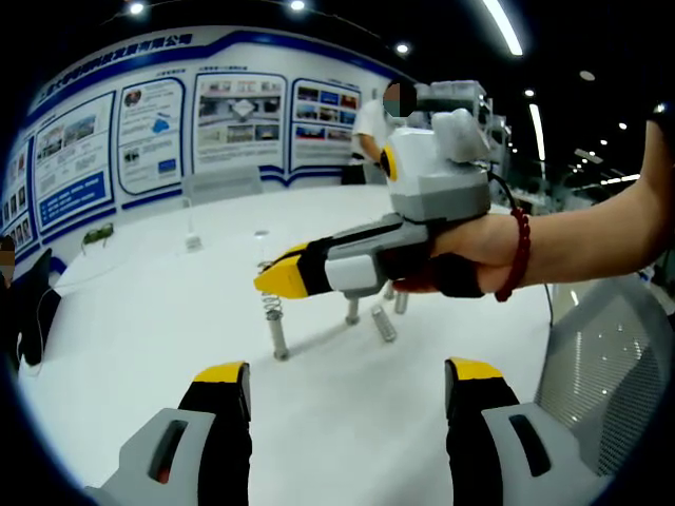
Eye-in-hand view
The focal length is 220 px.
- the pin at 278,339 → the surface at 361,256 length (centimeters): 12.3
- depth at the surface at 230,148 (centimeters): 175.3
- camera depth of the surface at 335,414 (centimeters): 15.3
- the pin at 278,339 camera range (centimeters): 19.3
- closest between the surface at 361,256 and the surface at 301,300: surface at 361,256
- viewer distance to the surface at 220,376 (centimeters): 8.2
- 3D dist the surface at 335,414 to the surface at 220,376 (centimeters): 11.5
